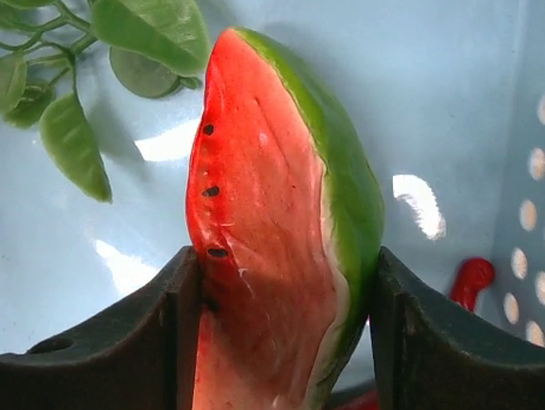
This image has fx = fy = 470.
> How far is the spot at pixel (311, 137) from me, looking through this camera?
The estimated depth of the spot at pixel (311, 137) from the camera is 11.0 cm.
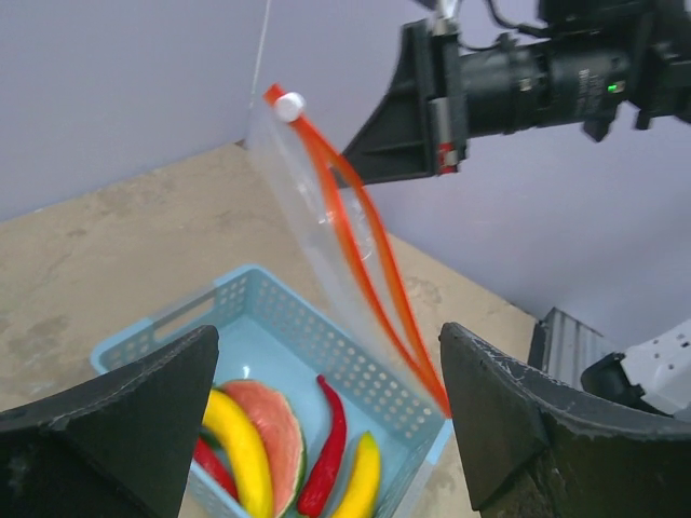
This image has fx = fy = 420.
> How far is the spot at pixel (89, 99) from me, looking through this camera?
The estimated depth of the spot at pixel (89, 99) from the camera is 56.8 cm.
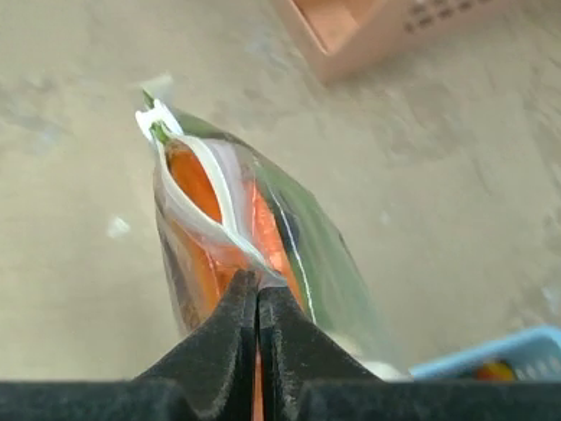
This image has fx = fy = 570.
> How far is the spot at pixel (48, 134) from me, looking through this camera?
The estimated depth of the spot at pixel (48, 134) from the camera is 48.4 cm.
